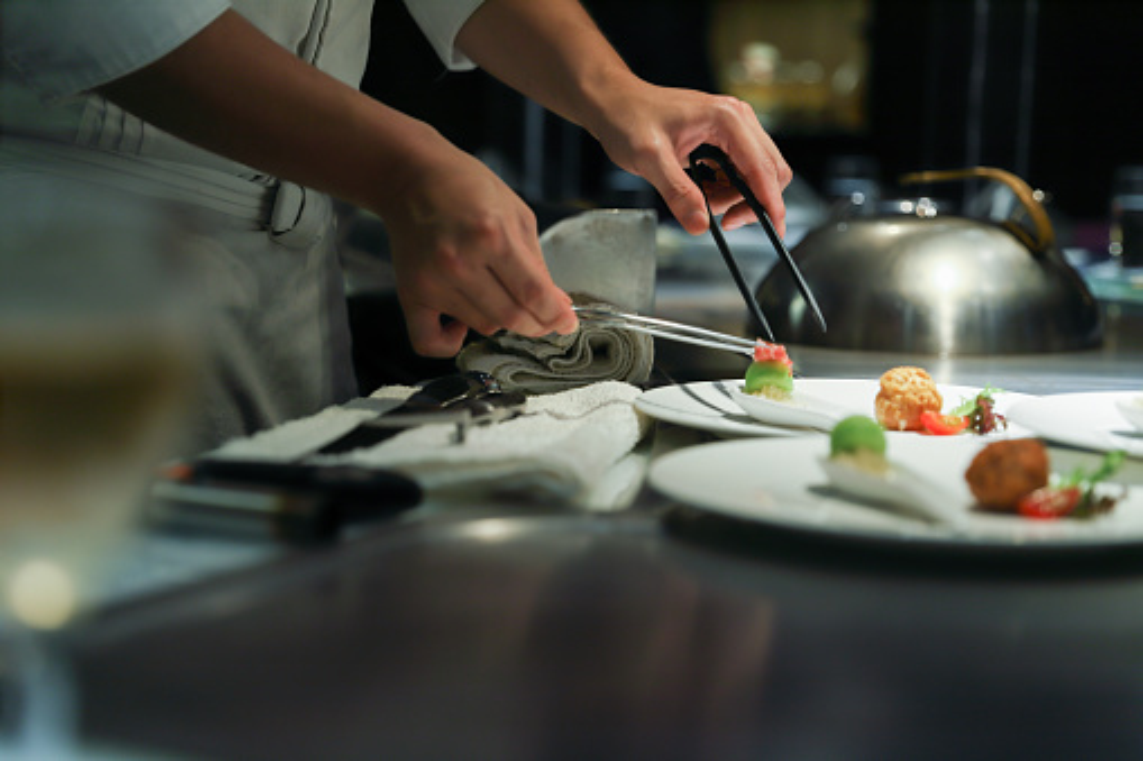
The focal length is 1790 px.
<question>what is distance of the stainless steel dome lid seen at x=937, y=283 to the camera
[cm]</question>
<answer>146.5</answer>
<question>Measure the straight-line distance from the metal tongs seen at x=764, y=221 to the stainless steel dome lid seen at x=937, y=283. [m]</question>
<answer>0.285</answer>
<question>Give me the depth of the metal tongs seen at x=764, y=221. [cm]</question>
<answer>123.5</answer>
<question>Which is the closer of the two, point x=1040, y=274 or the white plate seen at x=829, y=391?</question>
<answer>white plate seen at x=829, y=391</answer>
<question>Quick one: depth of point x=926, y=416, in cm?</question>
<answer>99.2</answer>
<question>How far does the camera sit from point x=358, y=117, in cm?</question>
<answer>95.7</answer>
